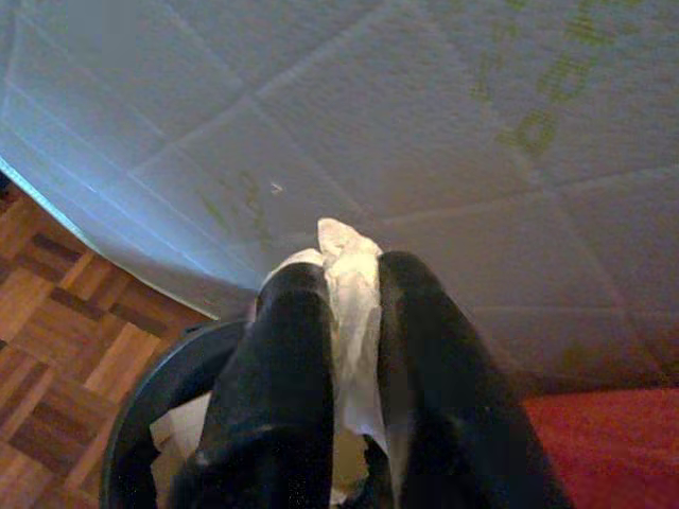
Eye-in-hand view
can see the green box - No
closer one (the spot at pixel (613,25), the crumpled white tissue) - The crumpled white tissue
